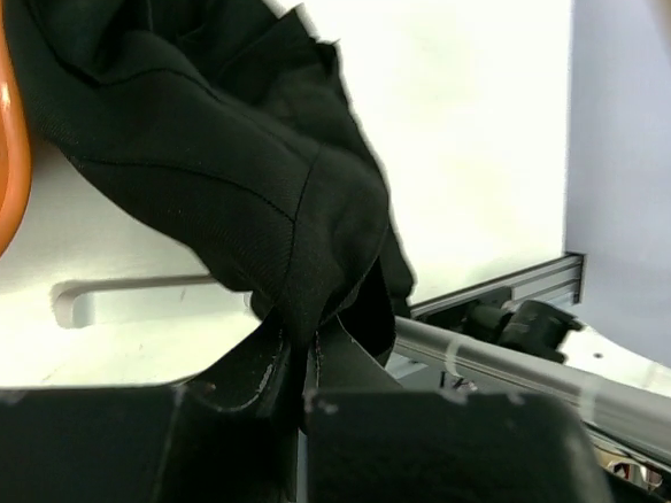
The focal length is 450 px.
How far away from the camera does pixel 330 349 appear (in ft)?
0.307

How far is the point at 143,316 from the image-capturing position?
39.4cm

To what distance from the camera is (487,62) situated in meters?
0.615

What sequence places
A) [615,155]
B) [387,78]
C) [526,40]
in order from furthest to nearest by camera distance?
[615,155] → [526,40] → [387,78]

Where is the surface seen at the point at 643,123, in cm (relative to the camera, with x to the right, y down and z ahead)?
(48.8, -20.3, 71.6)

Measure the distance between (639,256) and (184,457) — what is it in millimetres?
891

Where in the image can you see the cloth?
[223,161]

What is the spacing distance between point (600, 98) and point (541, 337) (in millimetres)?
465

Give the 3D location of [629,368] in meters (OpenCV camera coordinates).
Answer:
(0.319, 0.127, 0.494)

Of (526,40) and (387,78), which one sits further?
(526,40)

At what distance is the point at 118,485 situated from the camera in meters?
0.029

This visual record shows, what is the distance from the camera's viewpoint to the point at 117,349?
1.276 feet

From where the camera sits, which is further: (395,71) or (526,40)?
(526,40)

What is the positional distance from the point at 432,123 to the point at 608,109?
0.386 metres

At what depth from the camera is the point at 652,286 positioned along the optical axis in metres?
0.752

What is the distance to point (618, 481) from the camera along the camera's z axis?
844mm

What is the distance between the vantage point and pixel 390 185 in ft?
1.788

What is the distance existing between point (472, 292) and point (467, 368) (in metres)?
0.420
